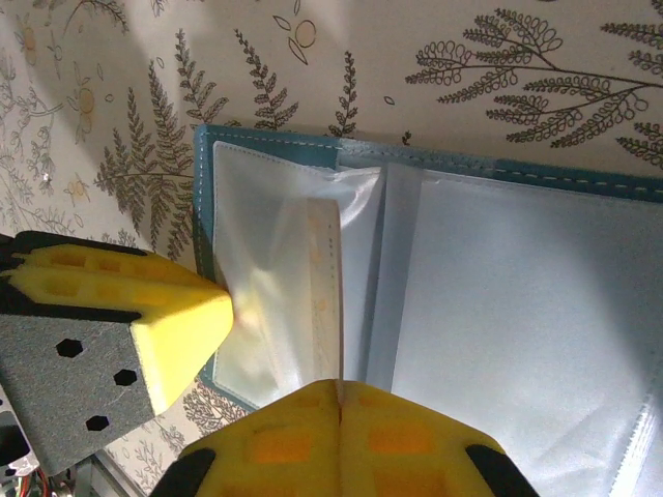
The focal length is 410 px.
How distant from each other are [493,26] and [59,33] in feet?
0.64

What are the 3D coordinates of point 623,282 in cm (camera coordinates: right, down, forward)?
(5.9, 0.7, 8.2)

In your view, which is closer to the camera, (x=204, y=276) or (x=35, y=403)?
(x=35, y=403)

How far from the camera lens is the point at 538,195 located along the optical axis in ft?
0.29

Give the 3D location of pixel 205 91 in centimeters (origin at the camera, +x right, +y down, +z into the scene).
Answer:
(-4.5, -5.5, 14.1)

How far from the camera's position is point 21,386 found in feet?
0.34

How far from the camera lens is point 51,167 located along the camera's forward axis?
0.21m

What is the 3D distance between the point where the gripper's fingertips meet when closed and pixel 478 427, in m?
0.04

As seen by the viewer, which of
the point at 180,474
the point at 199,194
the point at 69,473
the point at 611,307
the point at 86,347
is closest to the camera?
the point at 180,474

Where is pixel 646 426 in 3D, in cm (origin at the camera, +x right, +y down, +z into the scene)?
(6.5, 3.7, 8.4)

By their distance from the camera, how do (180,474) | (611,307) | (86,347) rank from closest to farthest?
(180,474)
(611,307)
(86,347)

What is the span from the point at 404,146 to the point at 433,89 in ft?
0.05

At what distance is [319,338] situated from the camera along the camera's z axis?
122 mm

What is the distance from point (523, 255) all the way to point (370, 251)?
0.04 meters

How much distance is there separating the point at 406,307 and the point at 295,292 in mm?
36

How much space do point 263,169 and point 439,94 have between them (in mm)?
58

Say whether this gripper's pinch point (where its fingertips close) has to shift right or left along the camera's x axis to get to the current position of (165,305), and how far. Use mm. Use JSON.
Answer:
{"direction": "left", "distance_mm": 53}

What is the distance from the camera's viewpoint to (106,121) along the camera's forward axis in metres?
0.18

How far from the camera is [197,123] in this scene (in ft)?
0.48

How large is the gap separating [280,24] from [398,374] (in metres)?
0.11

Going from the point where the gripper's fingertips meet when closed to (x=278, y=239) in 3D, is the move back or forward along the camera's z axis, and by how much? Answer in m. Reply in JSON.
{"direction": "forward", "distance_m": 0.034}

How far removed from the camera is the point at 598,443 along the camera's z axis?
3.45 inches

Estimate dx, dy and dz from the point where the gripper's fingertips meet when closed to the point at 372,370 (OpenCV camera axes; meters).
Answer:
(0.010, 0.000, 0.023)

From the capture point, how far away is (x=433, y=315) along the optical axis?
0.10m

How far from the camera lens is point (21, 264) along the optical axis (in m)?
0.12

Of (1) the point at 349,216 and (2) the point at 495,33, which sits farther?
(1) the point at 349,216
